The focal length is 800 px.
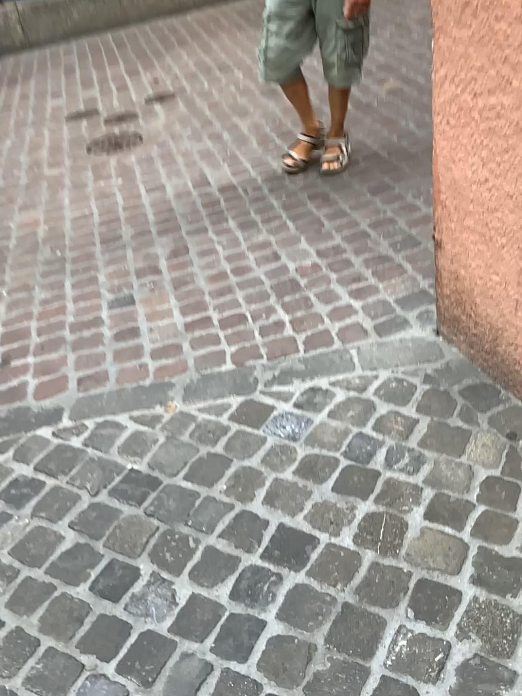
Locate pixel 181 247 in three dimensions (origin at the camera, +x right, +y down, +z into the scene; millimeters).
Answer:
(-304, -383, 3026)

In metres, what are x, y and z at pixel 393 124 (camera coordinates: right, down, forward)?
(0.63, -1.07, 3.71)

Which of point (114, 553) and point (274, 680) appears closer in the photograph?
point (274, 680)

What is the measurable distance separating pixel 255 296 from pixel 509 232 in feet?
3.40

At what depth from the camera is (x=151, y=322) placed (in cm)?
257

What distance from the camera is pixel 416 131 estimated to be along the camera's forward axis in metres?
3.58

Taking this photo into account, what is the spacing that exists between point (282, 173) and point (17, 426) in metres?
1.78

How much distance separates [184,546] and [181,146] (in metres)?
2.82

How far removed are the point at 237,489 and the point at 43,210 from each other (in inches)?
90.3

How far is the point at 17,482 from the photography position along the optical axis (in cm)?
202

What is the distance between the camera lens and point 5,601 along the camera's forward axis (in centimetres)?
172

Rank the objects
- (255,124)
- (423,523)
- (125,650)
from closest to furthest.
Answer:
(125,650)
(423,523)
(255,124)

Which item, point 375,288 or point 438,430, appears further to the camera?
point 375,288

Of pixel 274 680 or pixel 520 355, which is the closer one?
pixel 274 680

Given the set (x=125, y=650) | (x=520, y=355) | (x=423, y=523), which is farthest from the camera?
(x=520, y=355)

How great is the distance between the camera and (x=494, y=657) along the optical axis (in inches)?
55.9

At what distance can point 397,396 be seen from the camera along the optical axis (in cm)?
202

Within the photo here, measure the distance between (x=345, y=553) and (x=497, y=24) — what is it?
1.11 m

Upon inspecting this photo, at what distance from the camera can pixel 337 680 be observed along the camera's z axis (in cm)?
144

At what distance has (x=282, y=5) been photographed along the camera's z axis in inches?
116

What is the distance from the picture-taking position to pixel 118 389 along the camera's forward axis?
228 cm

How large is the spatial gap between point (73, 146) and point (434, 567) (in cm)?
369

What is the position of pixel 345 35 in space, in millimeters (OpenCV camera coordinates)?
(319, -1187, 2938)
